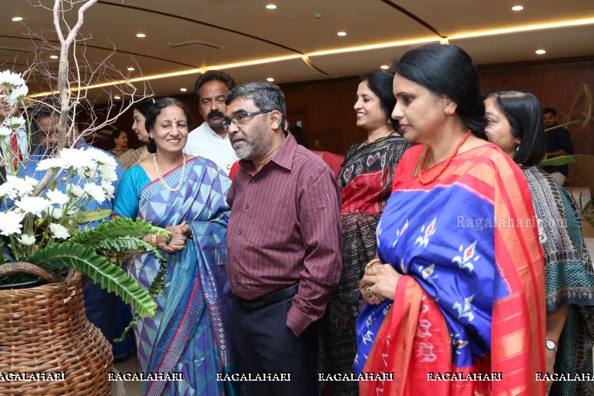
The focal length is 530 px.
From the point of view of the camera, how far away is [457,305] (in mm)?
1343

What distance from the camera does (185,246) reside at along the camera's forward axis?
2.25 metres

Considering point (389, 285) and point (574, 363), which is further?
point (574, 363)

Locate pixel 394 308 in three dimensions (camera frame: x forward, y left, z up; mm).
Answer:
(1405, -253, -289)

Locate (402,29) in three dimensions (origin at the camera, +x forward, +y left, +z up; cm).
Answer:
(907, -176, 283)

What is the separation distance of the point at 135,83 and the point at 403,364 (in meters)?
12.7

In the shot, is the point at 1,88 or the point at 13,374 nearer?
the point at 13,374

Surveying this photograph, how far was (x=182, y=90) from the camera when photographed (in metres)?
15.5

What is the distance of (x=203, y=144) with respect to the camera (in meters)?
3.08

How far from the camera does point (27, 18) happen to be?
24.7 ft

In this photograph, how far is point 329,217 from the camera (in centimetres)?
185

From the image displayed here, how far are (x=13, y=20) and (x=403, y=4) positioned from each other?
5.62m

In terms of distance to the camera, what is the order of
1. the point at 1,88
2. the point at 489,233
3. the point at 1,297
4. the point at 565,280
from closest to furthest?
the point at 1,297 → the point at 1,88 → the point at 489,233 → the point at 565,280

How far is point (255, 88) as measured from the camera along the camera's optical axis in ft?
6.57

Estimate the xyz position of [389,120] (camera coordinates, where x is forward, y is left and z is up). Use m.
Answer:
(2.32, -0.40, 0.33)

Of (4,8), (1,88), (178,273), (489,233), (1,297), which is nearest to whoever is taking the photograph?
(1,297)

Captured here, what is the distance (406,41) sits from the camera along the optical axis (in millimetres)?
10012

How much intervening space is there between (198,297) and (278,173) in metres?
0.69

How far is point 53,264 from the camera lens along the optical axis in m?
0.97

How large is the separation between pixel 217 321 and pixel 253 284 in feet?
1.46

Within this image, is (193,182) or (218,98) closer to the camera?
(193,182)

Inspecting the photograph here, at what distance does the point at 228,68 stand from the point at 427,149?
11.4 metres

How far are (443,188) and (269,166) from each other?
775 millimetres
